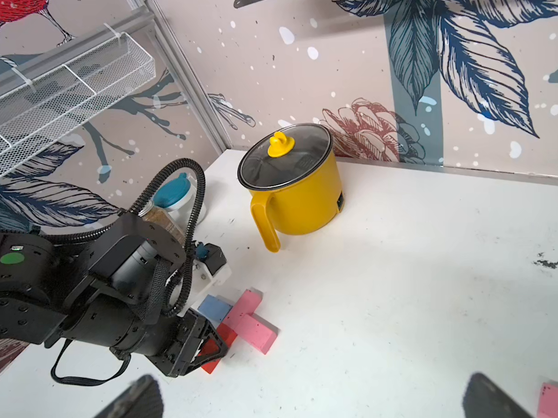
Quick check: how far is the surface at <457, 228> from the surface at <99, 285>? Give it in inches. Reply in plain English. Measured in 3D, the distance from the surface at <457, 228> to the surface at <99, 285> is 17.9in.
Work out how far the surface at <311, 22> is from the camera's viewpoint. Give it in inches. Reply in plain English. From where the picture was taken, the surface at <311, 22> is about 21.8in away.
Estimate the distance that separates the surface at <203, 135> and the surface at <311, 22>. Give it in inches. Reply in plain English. The Euclidean distance from the surface at <203, 135> to the surface at <311, 22> measures 18.9in.
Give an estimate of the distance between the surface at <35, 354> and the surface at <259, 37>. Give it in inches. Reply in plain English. The real-world distance between the surface at <35, 354> and the surface at <259, 37> is approximately 28.1in.
